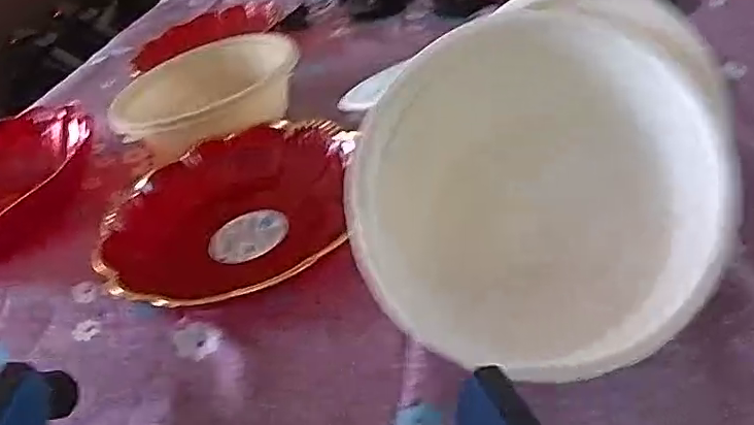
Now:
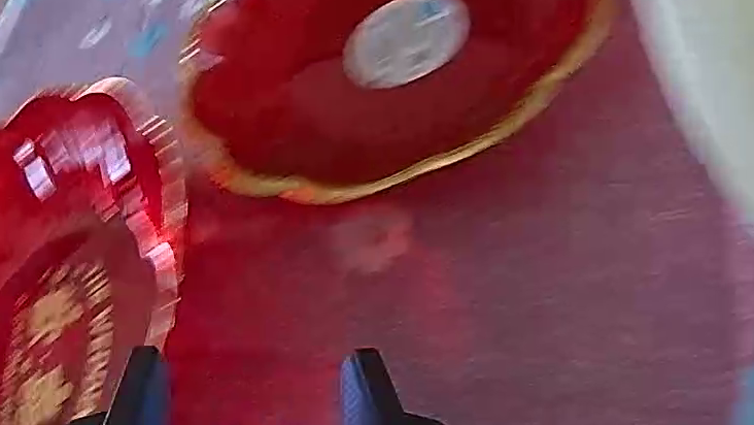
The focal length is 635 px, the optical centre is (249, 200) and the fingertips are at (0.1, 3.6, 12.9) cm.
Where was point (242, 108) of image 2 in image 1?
[133, 256]
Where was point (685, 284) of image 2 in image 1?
[378, 364]
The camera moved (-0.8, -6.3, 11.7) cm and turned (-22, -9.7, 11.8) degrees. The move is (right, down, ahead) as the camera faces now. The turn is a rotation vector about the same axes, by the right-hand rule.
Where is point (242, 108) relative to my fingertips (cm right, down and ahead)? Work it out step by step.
Same point in image 1: (133, 256)
Lens distortion: small
Without the rotation = (133, 256) rotated by (22, 9.7, -11.8) degrees = (229, 21)
Disparity in y = 21 - 108 = -87 px
Pixels from centre = 21 - 200 = -179 px
Depth = (focal length * move down - pixels from centre * move ahead) / disparity = (635 * (-6.3) - (-179) * 11.7) / (-87) = (-4000.5 - (-2094.3)) / (-87) = -1906.2 / (-87) = 21.9 cm
Right of the camera = (x - centre x) * depth / focal length = (242 - 249) * 21.9 / 635 = -0.2 cm
Down from the camera = (y - centre y) * depth / focal length = (108 - 200) * 21.9 / 635 = -3.2 cm
From the fingertips = (right, down, depth) - fingertips = (-0.2, -3.2, 21.9) - (0.1, 3.6, 12.9) = (-0.3, -6.8, 9.0) cm
Would the fingertips close on that exact spot? no
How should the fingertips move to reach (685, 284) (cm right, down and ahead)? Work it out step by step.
Same point in image 1: (378, 364)
Lens distortion: large, but it mostly cancels out here
Without the rotation = (378, 364) rotated by (22, 9.7, -11.8) degrees = (499, 77)
Disparity in y = 77 - 284 = -207 px
Pixels from centre = 77 - 200 = -123 px
Depth = (focal length * move down - pixels from centre * move ahead) / disparity = (635 * (-6.3) - (-123) * 11.7) / (-207) = (-4000.5 - (-1439.1)) / (-207) = -2561.4 / (-207) = 12.4 cm
Right of the camera: about 10.4 cm
Down from the camera: about 2.0 cm
From the fingertips = (right, down, depth) - fingertips = (10.4, 2.0, 12.4) - (0.1, 3.6, 12.9) = (10.3, -1.6, -0.5) cm
Would the fingertips close on that exact spot? no
